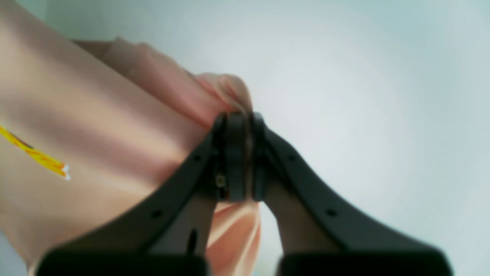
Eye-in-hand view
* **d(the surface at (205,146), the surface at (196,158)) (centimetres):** 0.8
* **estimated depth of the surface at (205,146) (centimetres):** 9.2
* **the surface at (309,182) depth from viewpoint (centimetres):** 7.1
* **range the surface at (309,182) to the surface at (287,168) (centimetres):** 1.0
